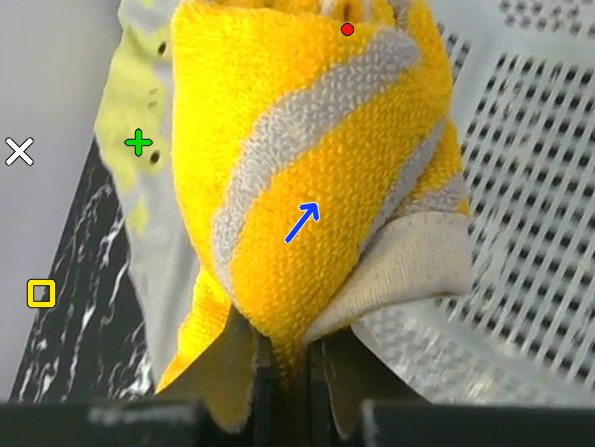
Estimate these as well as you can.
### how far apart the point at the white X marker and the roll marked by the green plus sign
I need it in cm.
17.5

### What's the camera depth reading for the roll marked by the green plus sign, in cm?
62.4

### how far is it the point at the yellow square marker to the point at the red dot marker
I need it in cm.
72.3

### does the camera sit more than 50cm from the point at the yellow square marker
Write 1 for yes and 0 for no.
1

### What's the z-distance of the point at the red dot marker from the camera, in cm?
9.6

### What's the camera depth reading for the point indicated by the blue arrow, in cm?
9.8

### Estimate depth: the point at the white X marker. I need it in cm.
68.7

